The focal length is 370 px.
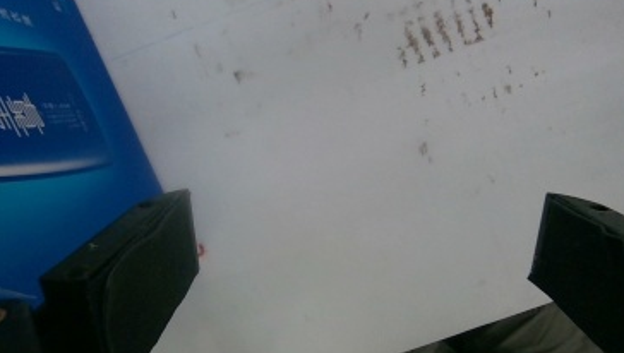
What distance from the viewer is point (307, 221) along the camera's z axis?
288 mm

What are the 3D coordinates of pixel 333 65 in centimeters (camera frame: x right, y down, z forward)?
(1.5, -7.8, 26.4)

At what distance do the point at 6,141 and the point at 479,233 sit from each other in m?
0.30

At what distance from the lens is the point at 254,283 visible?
29.9 cm

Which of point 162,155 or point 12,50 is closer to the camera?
point 12,50

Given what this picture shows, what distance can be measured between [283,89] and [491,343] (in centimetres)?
42.0

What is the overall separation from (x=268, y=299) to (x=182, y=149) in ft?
0.44

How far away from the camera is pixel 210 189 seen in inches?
11.12

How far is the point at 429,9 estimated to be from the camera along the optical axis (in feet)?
0.84

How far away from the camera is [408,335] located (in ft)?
1.01

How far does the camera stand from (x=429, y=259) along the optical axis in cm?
29.5

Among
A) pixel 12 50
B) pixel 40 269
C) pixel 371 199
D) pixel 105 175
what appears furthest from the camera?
pixel 371 199

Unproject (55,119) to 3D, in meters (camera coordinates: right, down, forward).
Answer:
(-0.130, -0.029, 0.193)

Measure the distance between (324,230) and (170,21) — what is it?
18.5 cm

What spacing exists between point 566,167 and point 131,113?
1.078ft

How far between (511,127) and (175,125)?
9.76 inches

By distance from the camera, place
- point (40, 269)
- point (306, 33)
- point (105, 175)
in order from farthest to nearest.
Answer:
point (306, 33), point (105, 175), point (40, 269)

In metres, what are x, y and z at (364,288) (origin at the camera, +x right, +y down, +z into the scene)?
(0.043, 0.091, 0.300)

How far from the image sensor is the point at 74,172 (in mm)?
193

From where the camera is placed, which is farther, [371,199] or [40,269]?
[371,199]

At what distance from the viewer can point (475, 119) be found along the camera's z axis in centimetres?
27.2

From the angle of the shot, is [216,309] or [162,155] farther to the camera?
[216,309]

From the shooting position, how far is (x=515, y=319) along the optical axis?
0.45 metres
